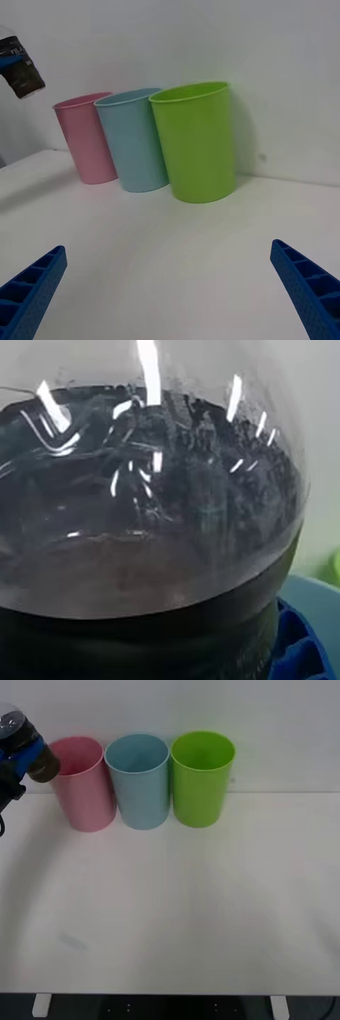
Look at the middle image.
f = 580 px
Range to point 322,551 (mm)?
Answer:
Roughly 500 millimetres from the viewpoint.
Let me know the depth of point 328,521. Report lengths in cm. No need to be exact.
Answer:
49 centimetres from the camera.
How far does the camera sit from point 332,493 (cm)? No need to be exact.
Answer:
About 47 centimetres.
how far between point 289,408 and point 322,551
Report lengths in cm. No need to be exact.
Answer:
15 centimetres
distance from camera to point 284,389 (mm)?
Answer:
Estimated at 400 millimetres.
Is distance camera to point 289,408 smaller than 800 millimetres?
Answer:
Yes.
